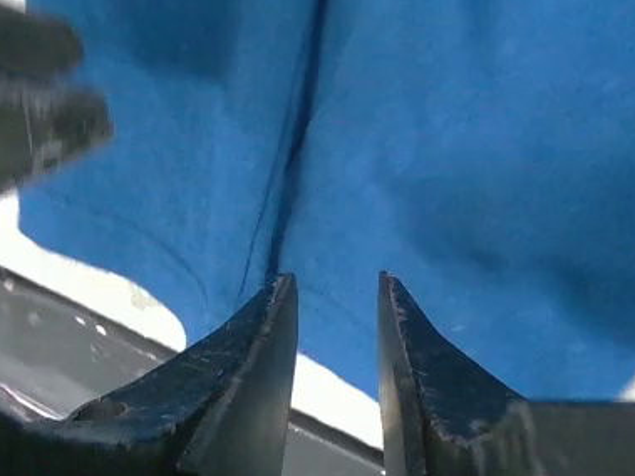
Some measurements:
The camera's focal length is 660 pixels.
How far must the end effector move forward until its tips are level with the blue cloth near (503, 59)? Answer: 0.04 m.
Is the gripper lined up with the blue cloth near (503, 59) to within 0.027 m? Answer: Nope.
